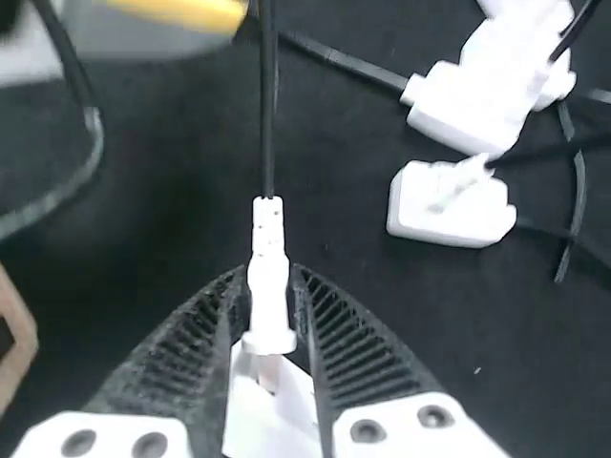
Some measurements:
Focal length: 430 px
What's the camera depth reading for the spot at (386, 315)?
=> The spot at (386, 315) appears at a camera distance of 0.194 metres.
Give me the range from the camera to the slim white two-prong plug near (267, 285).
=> Along the camera's viewing axis, the slim white two-prong plug near (267, 285) is 0.121 metres out.
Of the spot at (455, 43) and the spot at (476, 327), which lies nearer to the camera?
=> In the depth comparison of the spot at (455, 43) and the spot at (476, 327), the closer one is the spot at (476, 327).
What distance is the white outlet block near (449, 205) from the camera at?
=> The camera sees the white outlet block near (449, 205) at a depth of 0.180 metres.
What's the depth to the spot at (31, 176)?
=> From where the picture was taken, the spot at (31, 176) is about 0.188 metres away.
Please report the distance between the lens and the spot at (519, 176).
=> The spot at (519, 176) has a depth from the camera of 0.218 metres.
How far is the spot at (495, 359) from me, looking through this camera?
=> The z-distance from the camera to the spot at (495, 359) is 0.196 metres.
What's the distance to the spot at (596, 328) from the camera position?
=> The camera's distance to the spot at (596, 328) comes out to 0.205 metres.
